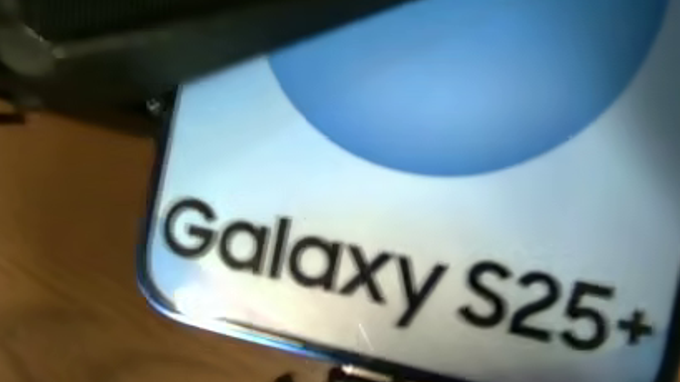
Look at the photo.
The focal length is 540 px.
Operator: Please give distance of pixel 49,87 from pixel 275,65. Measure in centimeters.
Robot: 3 cm
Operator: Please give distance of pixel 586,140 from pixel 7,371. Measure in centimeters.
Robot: 41 cm
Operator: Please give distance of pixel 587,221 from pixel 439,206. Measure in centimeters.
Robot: 2 cm
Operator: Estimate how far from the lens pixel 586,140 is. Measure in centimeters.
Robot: 6 cm
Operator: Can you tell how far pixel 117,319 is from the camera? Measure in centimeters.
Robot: 34 cm
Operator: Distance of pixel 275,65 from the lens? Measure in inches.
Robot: 3 in
